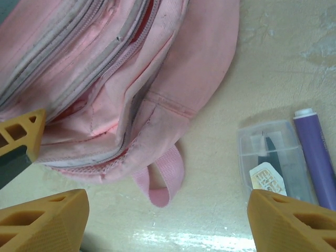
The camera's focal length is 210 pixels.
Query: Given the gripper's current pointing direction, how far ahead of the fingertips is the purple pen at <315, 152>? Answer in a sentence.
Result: In the gripper's forward direction, the gap from the tips to the purple pen at <315, 152> measures 59 millimeters.
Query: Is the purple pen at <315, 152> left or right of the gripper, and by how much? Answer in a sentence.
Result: The horizontal offset in the image from the tool tip to the purple pen at <315, 152> is 108 millimeters to the right.
